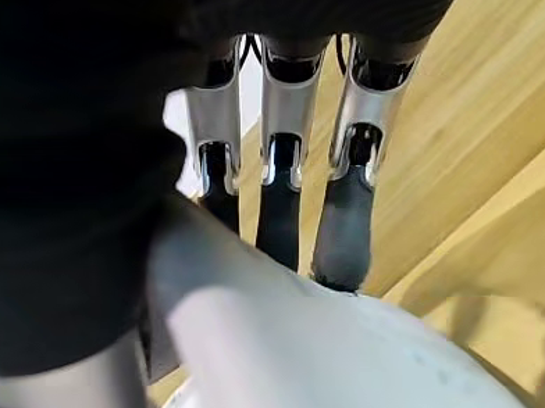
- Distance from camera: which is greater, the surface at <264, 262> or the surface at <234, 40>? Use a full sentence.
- Of the surface at <264, 262> and the surface at <234, 40>, the more remote from the camera is the surface at <234, 40>.
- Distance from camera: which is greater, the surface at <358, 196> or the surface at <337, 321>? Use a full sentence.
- Of the surface at <358, 196> and the surface at <337, 321>, the more remote from the camera is the surface at <358, 196>.
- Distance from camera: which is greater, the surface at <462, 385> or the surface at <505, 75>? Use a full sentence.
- Of the surface at <462, 385> and the surface at <505, 75>, the more remote from the camera is the surface at <505, 75>.
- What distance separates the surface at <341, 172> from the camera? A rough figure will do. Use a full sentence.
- The camera sees the surface at <341, 172> at a depth of 13 centimeters.
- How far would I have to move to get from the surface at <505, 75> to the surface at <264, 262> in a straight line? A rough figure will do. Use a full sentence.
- The straight-line distance between the surface at <505, 75> and the surface at <264, 262> is 11 centimeters.
